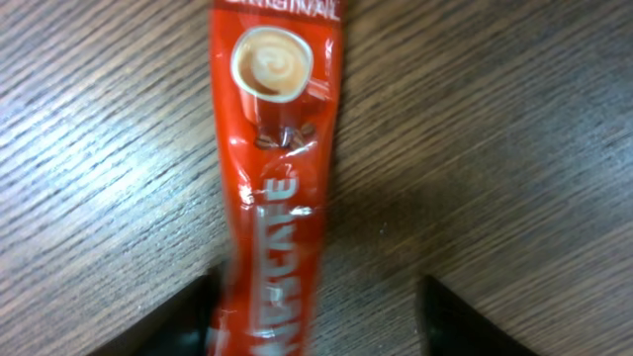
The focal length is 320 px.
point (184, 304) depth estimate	7.5 cm
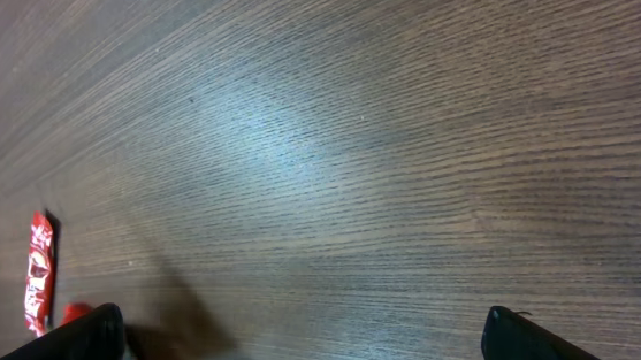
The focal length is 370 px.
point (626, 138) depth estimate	13.2 cm
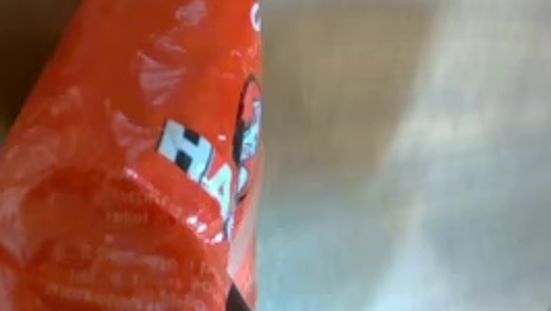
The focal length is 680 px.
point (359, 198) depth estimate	23.8 cm
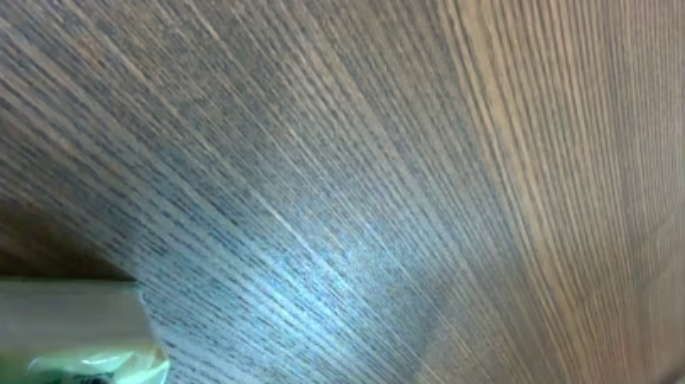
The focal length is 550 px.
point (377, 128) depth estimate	13.1 cm
